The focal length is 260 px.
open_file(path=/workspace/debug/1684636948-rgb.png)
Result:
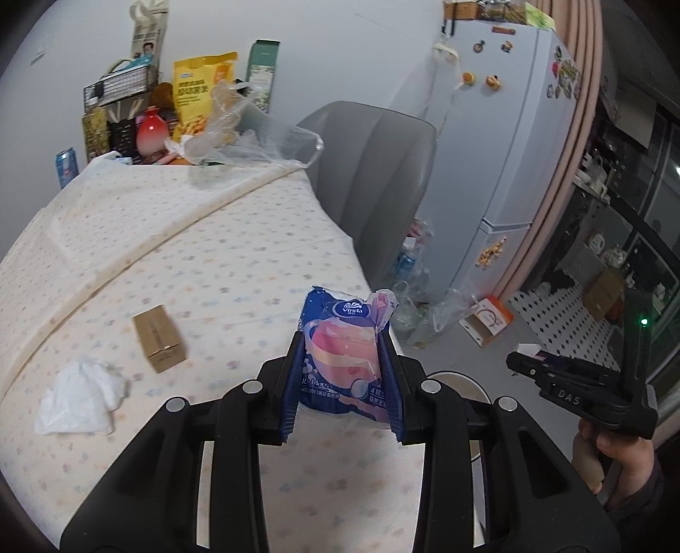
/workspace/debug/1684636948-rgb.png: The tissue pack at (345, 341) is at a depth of 11.0 centimeters.
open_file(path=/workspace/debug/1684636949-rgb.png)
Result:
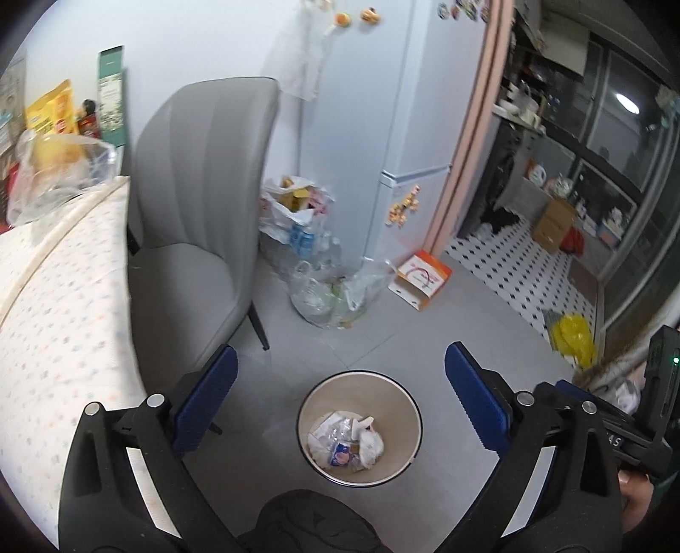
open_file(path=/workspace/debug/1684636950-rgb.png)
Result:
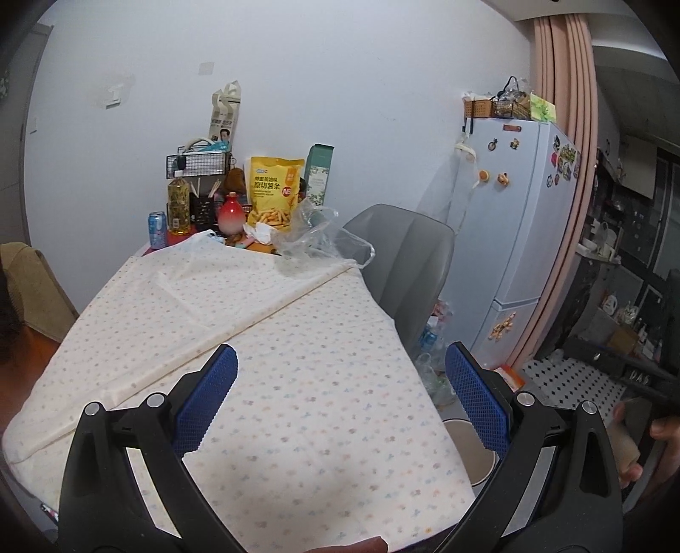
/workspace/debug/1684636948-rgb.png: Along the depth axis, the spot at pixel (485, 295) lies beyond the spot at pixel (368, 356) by 118.5 centimeters.
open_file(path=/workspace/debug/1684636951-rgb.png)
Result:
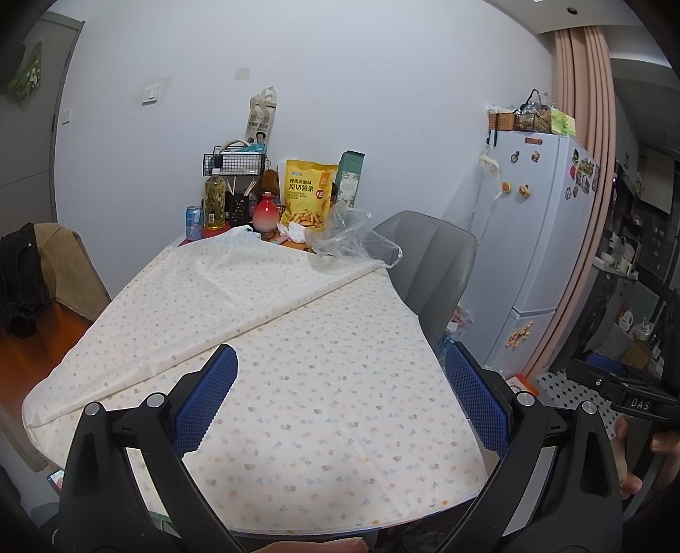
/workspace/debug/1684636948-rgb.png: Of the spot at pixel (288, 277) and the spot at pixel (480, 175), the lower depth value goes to the spot at pixel (288, 277).
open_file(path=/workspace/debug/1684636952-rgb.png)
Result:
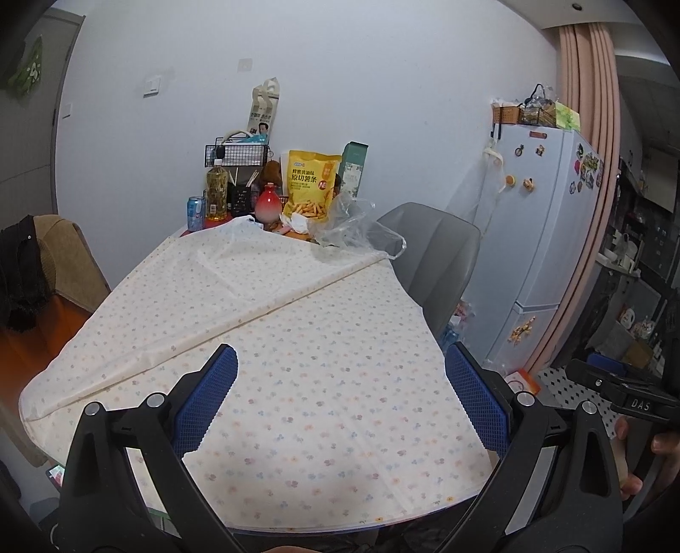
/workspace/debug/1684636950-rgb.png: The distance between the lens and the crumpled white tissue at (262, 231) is 87.4 centimeters.
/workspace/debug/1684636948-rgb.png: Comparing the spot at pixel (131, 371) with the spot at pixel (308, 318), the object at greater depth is the spot at pixel (131, 371).
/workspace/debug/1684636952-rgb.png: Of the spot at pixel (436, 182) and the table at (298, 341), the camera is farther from the spot at pixel (436, 182).
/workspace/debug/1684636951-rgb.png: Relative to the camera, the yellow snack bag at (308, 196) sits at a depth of 95.9 centimeters.
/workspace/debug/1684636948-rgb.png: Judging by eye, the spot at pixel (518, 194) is 81.6 centimeters from the camera.
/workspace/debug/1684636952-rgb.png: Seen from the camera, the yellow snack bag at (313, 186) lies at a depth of 94.0 centimeters.
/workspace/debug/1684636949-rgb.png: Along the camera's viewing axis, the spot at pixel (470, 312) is 120.8 centimeters out.
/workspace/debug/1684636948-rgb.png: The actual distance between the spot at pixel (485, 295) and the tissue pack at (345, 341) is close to 143.2 centimeters.
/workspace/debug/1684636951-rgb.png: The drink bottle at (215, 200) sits 87.3 centimeters from the camera.
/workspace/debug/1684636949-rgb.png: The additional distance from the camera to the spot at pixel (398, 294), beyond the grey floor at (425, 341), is 16.8 centimeters.
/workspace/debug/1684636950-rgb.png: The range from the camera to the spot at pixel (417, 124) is 111.8 centimeters.
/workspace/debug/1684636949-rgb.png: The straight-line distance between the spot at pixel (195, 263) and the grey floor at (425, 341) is 93.4 centimeters.
